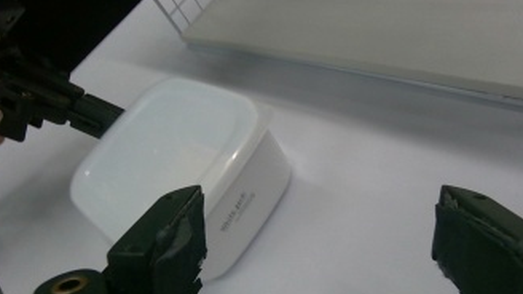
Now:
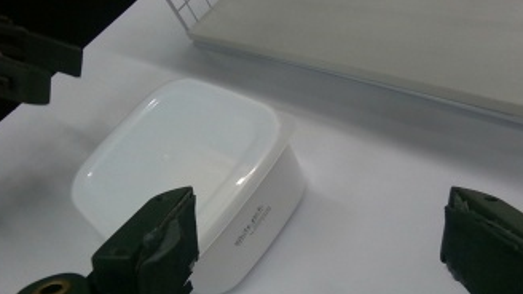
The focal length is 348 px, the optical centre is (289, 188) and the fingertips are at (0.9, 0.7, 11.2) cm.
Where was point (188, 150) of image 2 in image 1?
[176, 144]
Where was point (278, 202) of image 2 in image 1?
[262, 188]
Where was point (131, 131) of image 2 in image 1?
[124, 130]
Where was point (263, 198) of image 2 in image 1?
[246, 185]
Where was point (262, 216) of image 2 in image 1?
[246, 202]
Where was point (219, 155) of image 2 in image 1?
[204, 147]
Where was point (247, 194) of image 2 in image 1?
[228, 180]
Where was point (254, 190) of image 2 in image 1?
[235, 177]
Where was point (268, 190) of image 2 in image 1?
[250, 177]
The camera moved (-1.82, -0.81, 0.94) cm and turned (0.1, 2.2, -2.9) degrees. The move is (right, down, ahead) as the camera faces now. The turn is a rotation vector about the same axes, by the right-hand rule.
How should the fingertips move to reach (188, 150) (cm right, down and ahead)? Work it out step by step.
Same point in image 1: (176, 144)
Lens distortion: small
Corrected for the turn = (176, 144) rotated by (-0.1, -2.2, 2.9) degrees = (163, 138)
Disparity in x = 163 - 188 = -25 px
Pixels from centre = 163 - 289 = -126 px
Depth = (focal length * move right - pixels from centre * move ahead) / disparity = (348 * (-1.82) - (-126) * 0.94) / (-25) = (-633.36 - (-118.44)) / (-25) = -514.92 / (-25) = 20.6 cm
Right of the camera = (x - centre x) * depth / focal length = (188 - 289) * 20.6 / 348 = -6.0 cm
Down from the camera = (y - centre y) * depth / focal length = (150 - 188) * 20.6 / 348 = -2.2 cm
From the fingertips = (right, down, depth) - fingertips = (-6.0, -2.2, 20.6) - (0.9, 0.7, 11.2) = (-6.9, -2.9, 9.4) cm
If I closed now, would that point be between the fingertips? no
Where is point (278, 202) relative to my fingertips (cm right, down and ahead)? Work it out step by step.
Same point in image 1: (262, 188)
Lens distortion: small
Corrected for the turn = (262, 188) rotated by (-0.1, -2.2, 2.9) degrees = (249, 187)
Disparity in x = 249 - 278 = -29 px
Pixels from centre = 249 - 289 = -40 px
Depth = (focal length * move right - pixels from centre * move ahead) / disparity = (348 * (-1.82) - (-40) * 0.94) / (-29) = (-633.36 - (-37.6)) / (-29) = -595.76 / (-29) = 20.5 cm
Right of the camera = (x - centre x) * depth / focal length = (278 - 289) * 20.5 / 348 = -0.6 cm
Down from the camera = (y - centre y) * depth / focal length = (202 - 188) * 20.5 / 348 = 0.8 cm
From the fingertips = (right, down, depth) - fingertips = (-0.6, 0.8, 20.5) - (0.9, 0.7, 11.2) = (-1.5, 0.1, 9.3) cm
If I closed now, would that point be between the fingertips? no
